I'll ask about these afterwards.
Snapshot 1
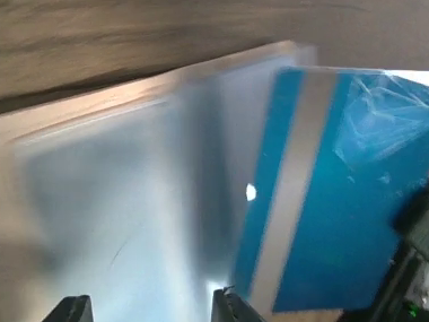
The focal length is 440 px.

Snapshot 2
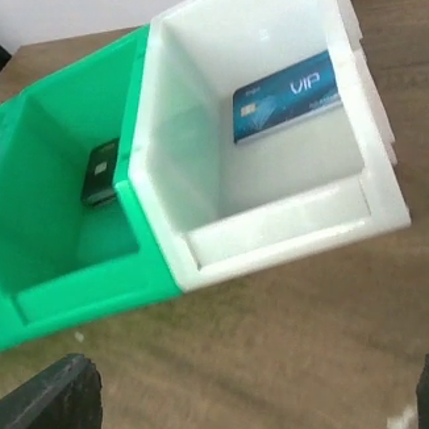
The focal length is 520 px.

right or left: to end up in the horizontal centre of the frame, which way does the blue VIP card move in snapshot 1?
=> left
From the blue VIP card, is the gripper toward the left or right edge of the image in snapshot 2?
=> left
